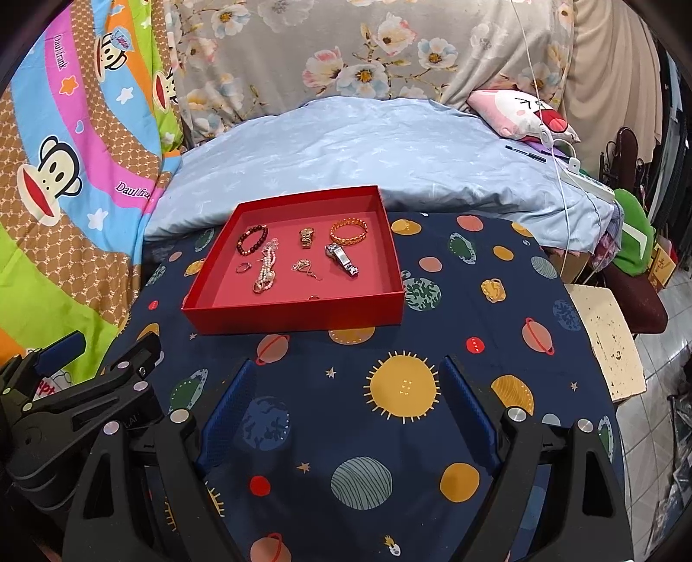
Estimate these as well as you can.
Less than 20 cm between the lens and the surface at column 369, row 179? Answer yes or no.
No
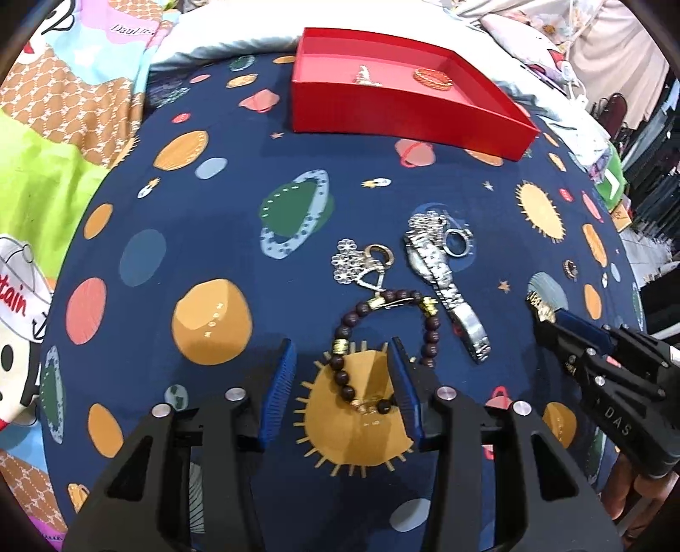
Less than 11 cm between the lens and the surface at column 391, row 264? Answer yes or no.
No
